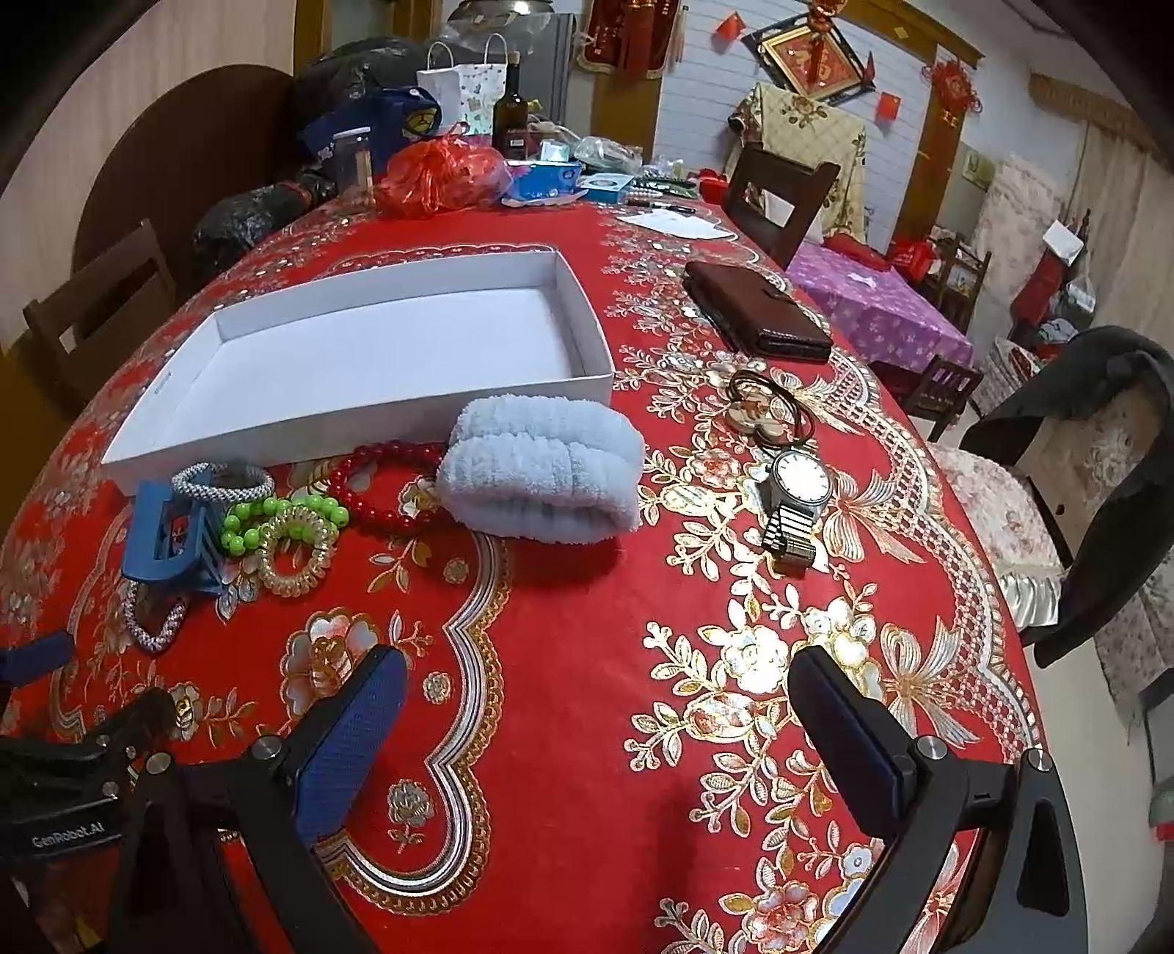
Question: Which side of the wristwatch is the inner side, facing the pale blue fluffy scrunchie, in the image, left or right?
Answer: left

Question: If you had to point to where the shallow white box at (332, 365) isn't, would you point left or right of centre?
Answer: right

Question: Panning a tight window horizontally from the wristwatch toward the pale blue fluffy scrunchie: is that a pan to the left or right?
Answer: left

